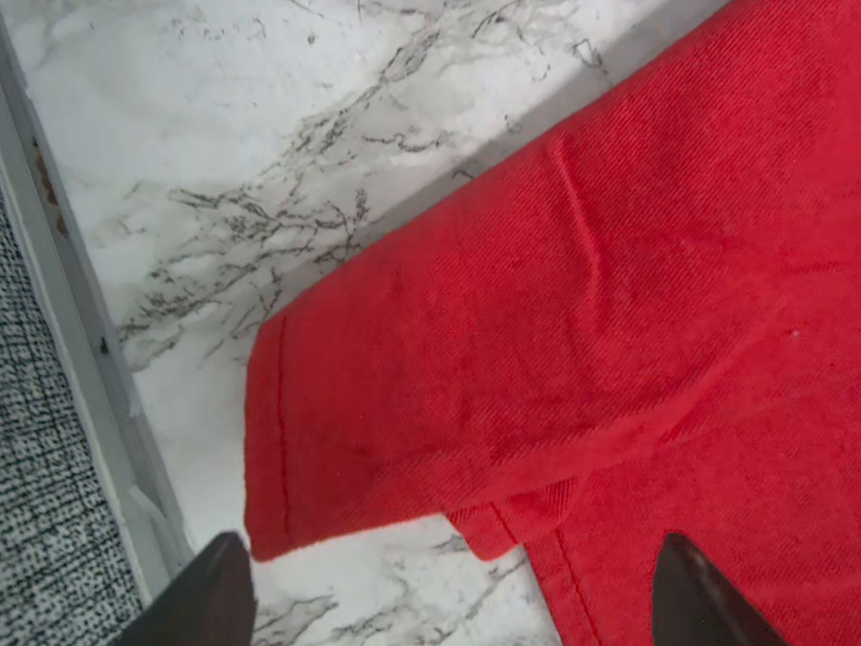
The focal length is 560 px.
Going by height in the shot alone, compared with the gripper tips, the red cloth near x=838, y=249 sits higher.
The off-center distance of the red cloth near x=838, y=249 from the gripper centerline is 12.6 centimeters to the right.
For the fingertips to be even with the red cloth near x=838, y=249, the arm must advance 9.6 centimeters.
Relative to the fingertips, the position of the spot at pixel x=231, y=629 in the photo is lower.
